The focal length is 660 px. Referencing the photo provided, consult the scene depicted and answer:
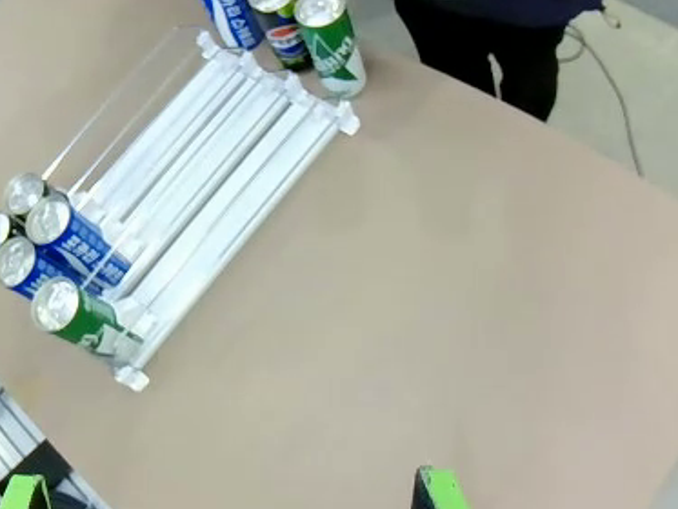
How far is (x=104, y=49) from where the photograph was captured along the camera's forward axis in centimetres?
87.5

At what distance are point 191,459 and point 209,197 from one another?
0.945 feet

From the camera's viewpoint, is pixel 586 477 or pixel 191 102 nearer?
pixel 586 477

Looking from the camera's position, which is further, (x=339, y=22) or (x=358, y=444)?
(x=339, y=22)

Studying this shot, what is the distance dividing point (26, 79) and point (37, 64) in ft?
0.092

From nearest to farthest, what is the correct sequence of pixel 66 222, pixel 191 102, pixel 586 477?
pixel 586 477
pixel 66 222
pixel 191 102

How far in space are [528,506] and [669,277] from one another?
0.259m

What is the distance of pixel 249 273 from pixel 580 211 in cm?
34.8

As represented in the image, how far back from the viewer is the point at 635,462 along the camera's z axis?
1.787 ft

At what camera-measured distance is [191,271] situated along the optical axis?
2.281 feet

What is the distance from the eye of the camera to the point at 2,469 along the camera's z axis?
81.7 centimetres

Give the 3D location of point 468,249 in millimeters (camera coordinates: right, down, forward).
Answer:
(129, -5, 652)

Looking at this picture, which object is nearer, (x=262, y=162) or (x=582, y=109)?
(x=262, y=162)

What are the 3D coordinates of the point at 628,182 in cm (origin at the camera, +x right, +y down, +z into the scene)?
(30.2, -7.5, 64.6)

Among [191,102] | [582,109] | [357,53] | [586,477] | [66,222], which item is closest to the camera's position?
[586,477]

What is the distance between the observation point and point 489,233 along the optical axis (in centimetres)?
65.5

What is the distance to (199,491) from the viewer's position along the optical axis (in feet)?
2.007

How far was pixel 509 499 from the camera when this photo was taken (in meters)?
0.556

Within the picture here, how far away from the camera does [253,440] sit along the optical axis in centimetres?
62.1

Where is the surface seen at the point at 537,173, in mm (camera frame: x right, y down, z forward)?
(207, -84, 668)

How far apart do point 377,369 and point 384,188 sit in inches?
7.60

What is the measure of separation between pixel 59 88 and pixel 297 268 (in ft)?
1.544

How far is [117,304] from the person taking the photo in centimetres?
69.1
